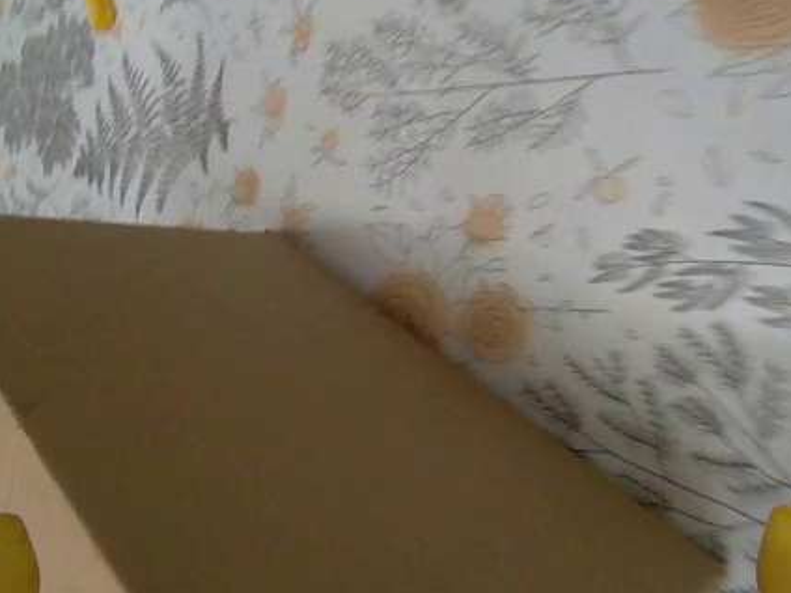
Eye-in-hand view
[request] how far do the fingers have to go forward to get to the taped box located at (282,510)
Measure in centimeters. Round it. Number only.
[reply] 5
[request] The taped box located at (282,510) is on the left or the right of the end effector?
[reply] left
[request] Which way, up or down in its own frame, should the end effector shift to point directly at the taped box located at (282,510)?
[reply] down
